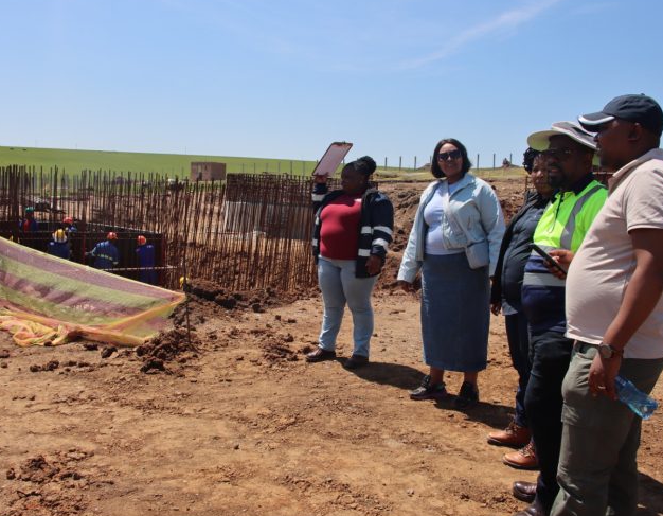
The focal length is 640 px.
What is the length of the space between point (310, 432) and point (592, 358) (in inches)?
81.7

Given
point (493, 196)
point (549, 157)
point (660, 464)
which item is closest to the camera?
point (549, 157)

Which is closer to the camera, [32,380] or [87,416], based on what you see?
[87,416]

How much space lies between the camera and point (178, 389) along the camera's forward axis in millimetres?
4664

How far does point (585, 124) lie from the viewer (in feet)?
7.32

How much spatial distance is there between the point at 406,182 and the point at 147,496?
17373 millimetres

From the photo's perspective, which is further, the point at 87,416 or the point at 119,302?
the point at 119,302

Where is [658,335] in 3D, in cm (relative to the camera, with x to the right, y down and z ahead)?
(109, 26, 216)

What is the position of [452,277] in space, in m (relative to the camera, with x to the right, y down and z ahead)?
(0.80, 0.13, 4.23)

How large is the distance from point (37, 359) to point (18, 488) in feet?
8.33

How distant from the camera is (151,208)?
11.3 meters

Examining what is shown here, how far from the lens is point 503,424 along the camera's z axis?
161 inches

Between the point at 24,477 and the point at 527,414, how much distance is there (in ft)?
7.95

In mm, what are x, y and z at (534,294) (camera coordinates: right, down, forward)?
(888, 158, 2823)

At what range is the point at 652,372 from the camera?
219 centimetres

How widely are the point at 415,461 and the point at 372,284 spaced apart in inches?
75.3

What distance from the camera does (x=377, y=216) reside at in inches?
196

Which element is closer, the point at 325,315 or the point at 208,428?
the point at 208,428

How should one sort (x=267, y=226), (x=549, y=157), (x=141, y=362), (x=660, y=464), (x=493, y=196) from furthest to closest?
1. (x=267, y=226)
2. (x=141, y=362)
3. (x=493, y=196)
4. (x=660, y=464)
5. (x=549, y=157)

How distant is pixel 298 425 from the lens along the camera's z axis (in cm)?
395

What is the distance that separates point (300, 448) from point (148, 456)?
0.82 metres

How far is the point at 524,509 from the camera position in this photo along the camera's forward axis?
2903 millimetres

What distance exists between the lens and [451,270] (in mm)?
4229
